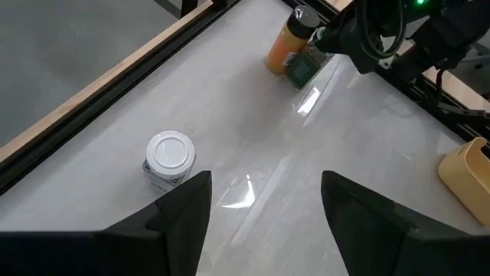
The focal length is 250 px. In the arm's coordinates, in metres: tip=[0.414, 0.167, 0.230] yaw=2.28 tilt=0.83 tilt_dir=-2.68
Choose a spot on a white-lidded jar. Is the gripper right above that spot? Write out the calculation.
White-lidded jar: at (170, 157)
Going straight down, the gripper lands at: (207, 233)
Error right in the image ≈ -0.051 m
Error up in the image ≈ 0.056 m
Image right, in the arm's axes = (cos(yaw), sin(yaw)) = (cos(2.28), sin(2.28)) = (-0.651, 0.759)
Image up, in the arm's axes = (-sin(yaw), cos(yaw)) = (-0.759, -0.651)
Move = error right × image right + error up × image up = -0.051 × (-0.651, 0.759) + 0.056 × (-0.759, -0.651) = (-0.009, -0.075) m
Target = tip + move = (0.414, 0.167) + (-0.009, -0.075) = (0.405, 0.092) m
Distance to move = √((-0.009)² + (-0.075)²) = 0.076 m
Lined up (within 0.02 m)? 0.076 ≥ 0.02, so no
